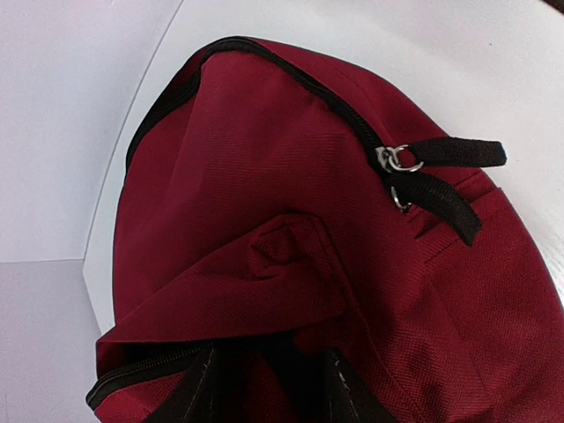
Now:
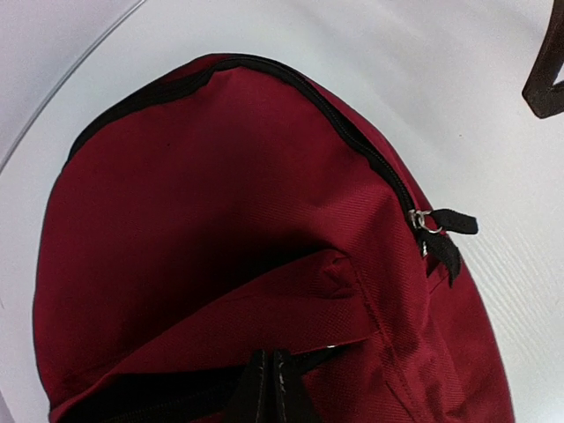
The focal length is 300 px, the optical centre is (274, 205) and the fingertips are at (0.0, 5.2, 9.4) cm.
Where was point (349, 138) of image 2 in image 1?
[308, 85]
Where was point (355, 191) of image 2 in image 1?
[304, 138]
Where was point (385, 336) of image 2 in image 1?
[358, 317]
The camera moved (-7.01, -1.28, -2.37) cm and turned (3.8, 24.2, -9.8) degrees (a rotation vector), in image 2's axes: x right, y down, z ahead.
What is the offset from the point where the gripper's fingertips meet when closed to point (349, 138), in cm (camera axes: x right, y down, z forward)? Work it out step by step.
In image 1: (308, 85)
Lens distortion: small
With the camera's turn undone = (308, 85) rotated by (-3.8, -24.2, 9.8) degrees = (198, 101)
Parallax in x = 198 − 349 = -151 px
Pixels from centre = 198 − 274 = -76 px
Depth = (focal length × move right − pixels from centre × move ahead) / parallax = (300 × (-7.01) − (-76) × (-2.37)) / (-151) = (-2103 − 180.12) / (-151) = -2283.12 / (-151) = 15.1 cm
Right of the camera ≈ 3.9 cm
Down from the camera ≈ -3.5 cm
Offset = (right, down, depth) − fingertips = (3.9, -3.5, 15.1) − (0.0, 5.2, 9.4) = (3.9, -8.7, 5.7) cm
Between the fingers? no
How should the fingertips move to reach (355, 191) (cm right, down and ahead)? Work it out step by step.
In image 1: (304, 138)
Lens distortion: small
With the camera's turn undone = (304, 138) rotated by (-3.8, -24.2, 9.8) degrees = (185, 152)
Parallax in x = 185 − 355 = -170 px
Pixels from centre = 185 − 274 = -89 px
Depth = (focal length × move right − pixels from centre × move ahead) / parallax = (300 × (-7.01) − (-89) × (-2.37)) / (-170) = (-2103 − 210.93) / (-170) = -2313.93 / (-170) = 13.6 cm
Right of the camera = (x − centre x) × depth / focal length = (355 − 274) × 13.6 / 300 = 3.7 cm
Down from the camera = (y − centre y) × depth / focal length = (191 − 205) × 13.6 / 300 = -0.6 cm
Offset = (right, down, depth) − fingertips = (3.7, -0.6, 13.6) − (0.0, 5.2, 9.4) = (3.7, -5.8, 4.2) cm
Between the fingers? no
